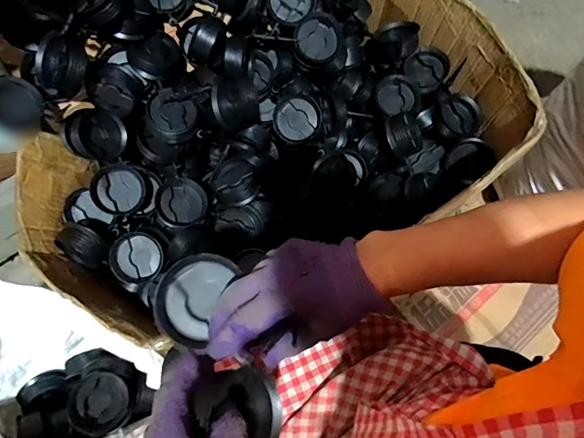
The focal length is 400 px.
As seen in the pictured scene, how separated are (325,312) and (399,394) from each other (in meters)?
0.173

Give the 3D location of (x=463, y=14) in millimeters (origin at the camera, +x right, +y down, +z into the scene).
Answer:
(258, -308, 599)

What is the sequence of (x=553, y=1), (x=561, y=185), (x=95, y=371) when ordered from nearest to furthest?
(x=95, y=371)
(x=561, y=185)
(x=553, y=1)

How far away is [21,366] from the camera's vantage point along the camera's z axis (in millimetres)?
614

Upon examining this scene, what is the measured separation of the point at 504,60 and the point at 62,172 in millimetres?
681

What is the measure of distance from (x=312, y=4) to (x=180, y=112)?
0.272 metres

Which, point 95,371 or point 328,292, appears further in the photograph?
point 95,371

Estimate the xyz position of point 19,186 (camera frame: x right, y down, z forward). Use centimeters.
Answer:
(-37.4, -4.5, 54.5)

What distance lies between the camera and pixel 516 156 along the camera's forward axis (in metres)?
0.520

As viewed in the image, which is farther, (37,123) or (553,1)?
(553,1)

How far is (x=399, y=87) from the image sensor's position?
68.4cm

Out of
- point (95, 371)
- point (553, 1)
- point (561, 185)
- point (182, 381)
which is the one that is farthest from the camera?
point (553, 1)

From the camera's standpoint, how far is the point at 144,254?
0.611m

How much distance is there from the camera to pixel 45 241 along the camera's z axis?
1.847 ft

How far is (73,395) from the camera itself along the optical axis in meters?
0.543

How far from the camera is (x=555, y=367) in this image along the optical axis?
21.4cm

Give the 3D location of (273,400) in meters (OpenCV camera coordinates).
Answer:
(-0.015, 0.148, 0.323)

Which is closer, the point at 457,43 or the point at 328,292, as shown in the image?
the point at 328,292

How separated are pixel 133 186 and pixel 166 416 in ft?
1.400

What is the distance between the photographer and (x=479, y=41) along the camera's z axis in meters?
0.598

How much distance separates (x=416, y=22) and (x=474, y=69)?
0.123m

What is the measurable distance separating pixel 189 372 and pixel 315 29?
1.782 ft

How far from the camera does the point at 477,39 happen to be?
1.967ft
